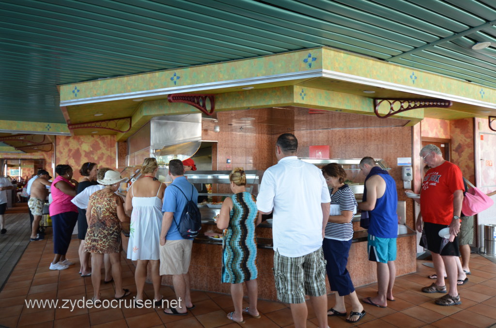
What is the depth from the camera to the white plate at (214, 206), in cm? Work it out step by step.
Edge pixels: (206, 204), (222, 203)
Physical size parallel to the image plane: about 19.9 cm
Apparent size = sqrt((222 - 206)^2 + (204 - 203)^2) = 16 px
Focal length: about 320 px
Depth = focal length * physical size / apparent size = 320 * 19.9 / 16 = 398.0 cm
